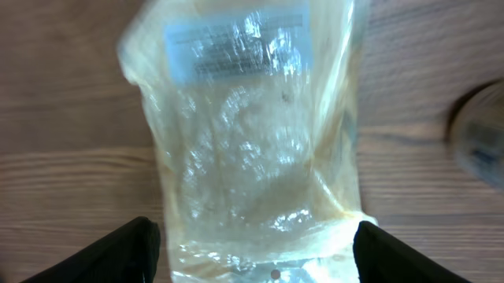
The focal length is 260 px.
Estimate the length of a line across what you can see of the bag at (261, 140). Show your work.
Physical size ≈ 14.8 cm
Edge pixels: (155, 144), (355, 137)
Size in pixels = sqrt((355 - 155)^2 + (144 - 137)^2) = 200 px
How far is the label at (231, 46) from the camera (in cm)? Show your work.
Physical size ≈ 7.7 cm
Edge pixels: (167, 53), (310, 38)
Size in pixels = sqrt((310 - 167)^2 + (53 - 38)^2) = 144 px
Depth = focal length * physical size / size in pixels = 260 * 7.7 / 144 = 13.9 cm
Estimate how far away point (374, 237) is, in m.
0.08
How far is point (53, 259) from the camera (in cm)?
25.2
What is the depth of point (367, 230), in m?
0.09
